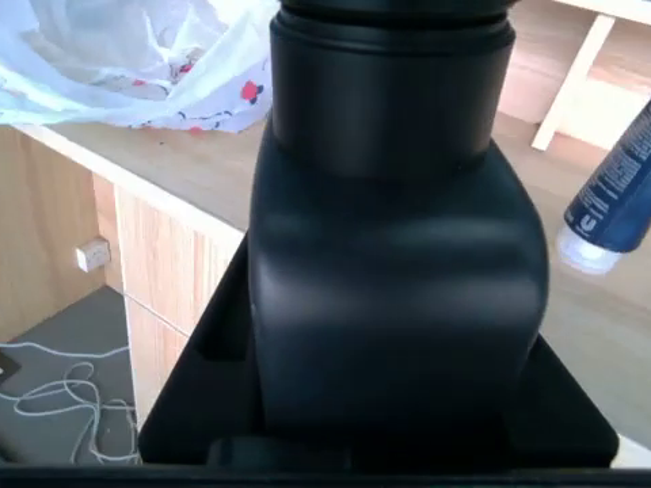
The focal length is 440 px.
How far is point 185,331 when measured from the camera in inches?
15.96

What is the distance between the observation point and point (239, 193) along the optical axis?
0.346 meters

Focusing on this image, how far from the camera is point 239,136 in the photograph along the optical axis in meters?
0.419

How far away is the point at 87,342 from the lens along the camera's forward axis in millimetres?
1235

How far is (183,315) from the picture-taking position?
0.392 meters

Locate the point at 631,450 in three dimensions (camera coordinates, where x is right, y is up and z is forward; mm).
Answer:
(161, -109, 235)

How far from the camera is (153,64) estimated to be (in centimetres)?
49.4

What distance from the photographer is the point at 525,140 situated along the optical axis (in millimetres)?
479

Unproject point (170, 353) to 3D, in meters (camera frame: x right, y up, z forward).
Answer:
(-0.153, -0.108, 0.436)

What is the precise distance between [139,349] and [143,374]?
4.4cm

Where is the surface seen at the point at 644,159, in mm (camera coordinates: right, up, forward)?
(154, 41, 215)

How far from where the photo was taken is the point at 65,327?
126.1cm

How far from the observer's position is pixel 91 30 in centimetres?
48.6
